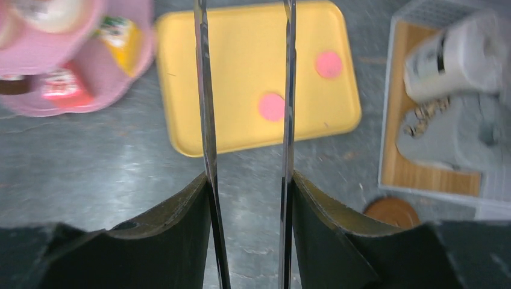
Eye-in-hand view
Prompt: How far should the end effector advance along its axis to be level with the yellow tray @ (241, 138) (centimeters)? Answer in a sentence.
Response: Projected onto the approach axis, the distance from the fingertips to the yellow tray @ (241, 138) comes to 18.5 centimeters.

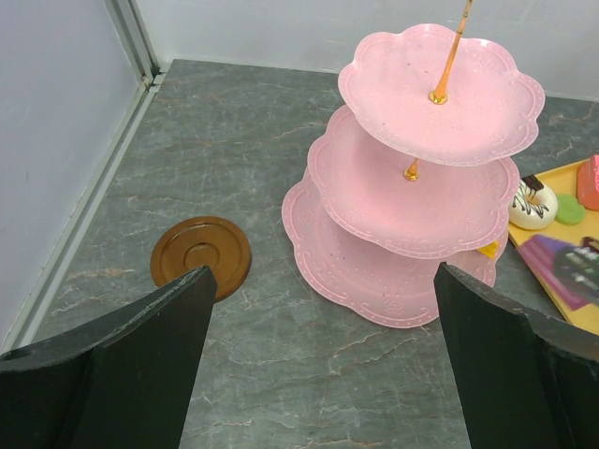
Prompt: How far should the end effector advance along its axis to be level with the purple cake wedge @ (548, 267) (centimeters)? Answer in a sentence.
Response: Projected onto the approach axis, the distance from the fingertips to the purple cake wedge @ (548, 267) comes to 12.2 centimeters.

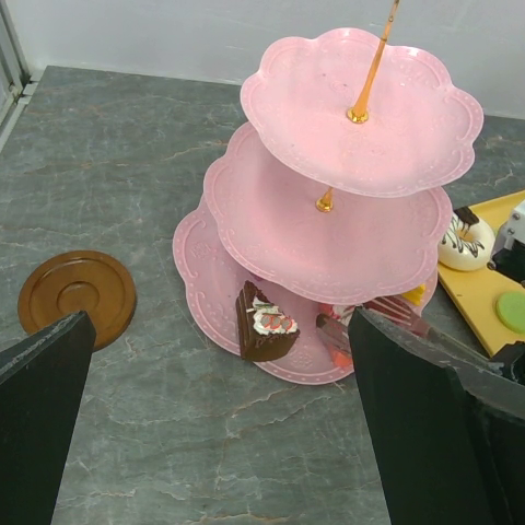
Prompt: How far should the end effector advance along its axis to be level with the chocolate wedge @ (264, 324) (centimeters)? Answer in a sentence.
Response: Projected onto the approach axis, the distance from the fingertips to the chocolate wedge @ (264, 324) comes to 13.7 centimeters.

